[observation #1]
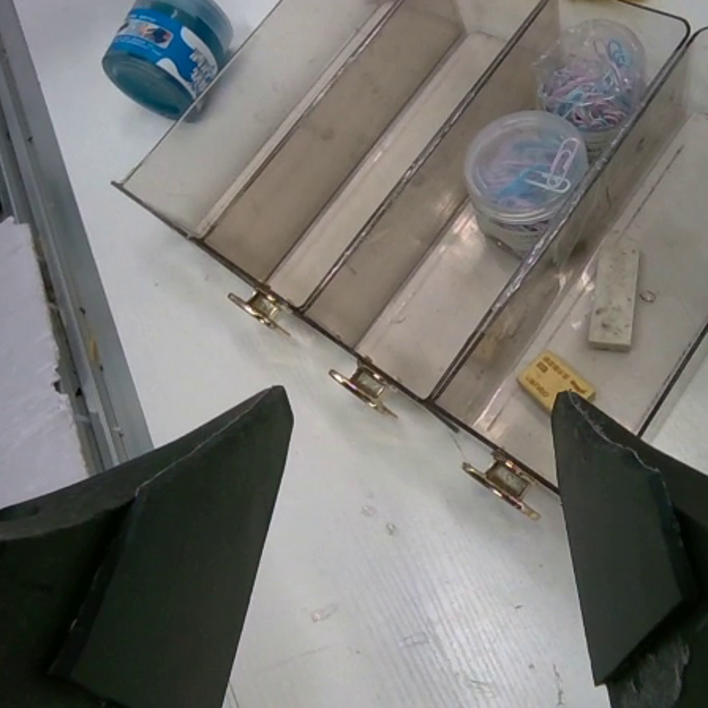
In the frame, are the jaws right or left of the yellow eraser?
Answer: left
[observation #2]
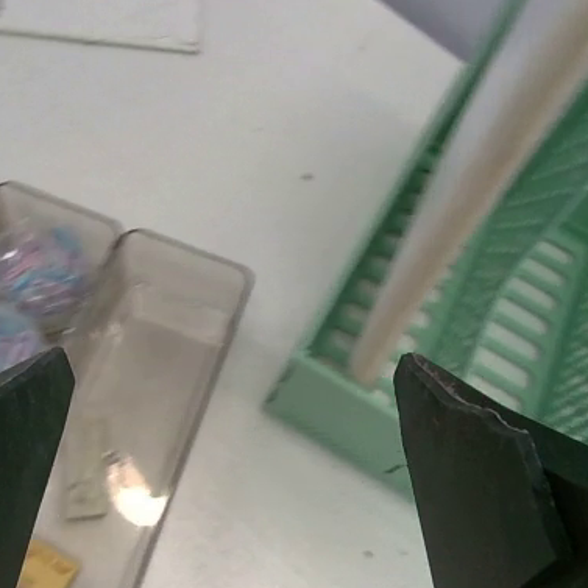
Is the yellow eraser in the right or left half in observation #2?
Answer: left
